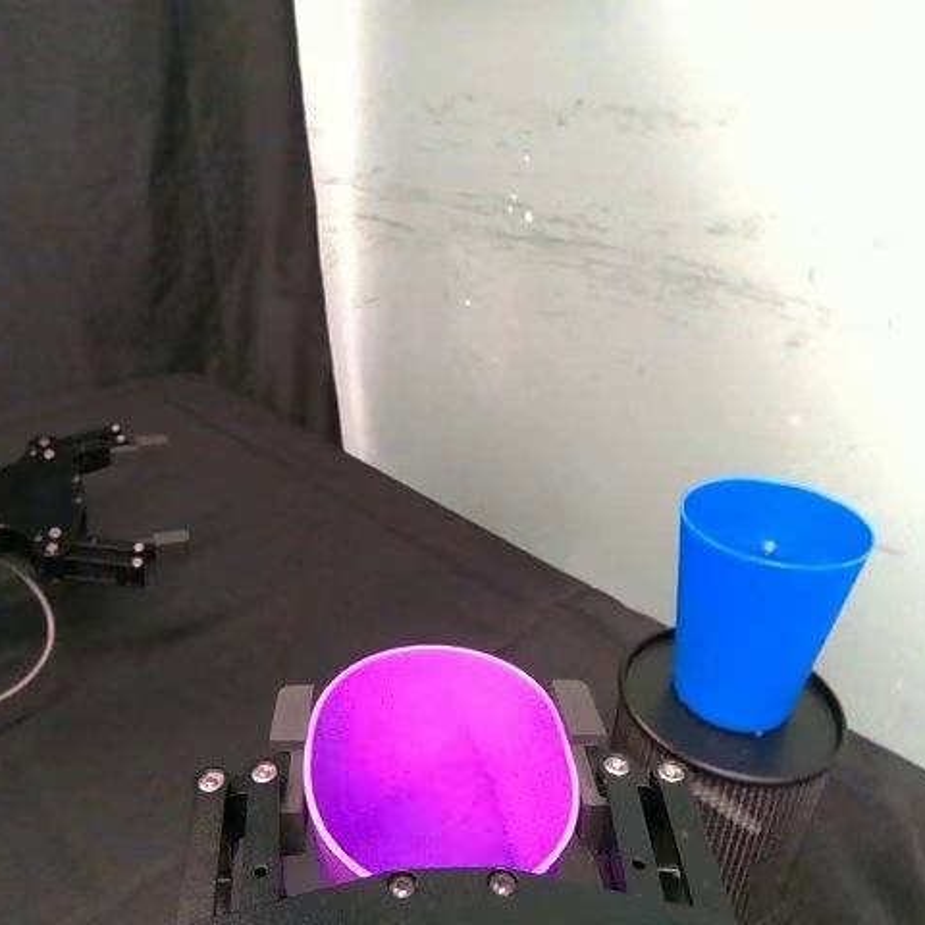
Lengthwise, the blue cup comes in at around 9.5 centimeters.
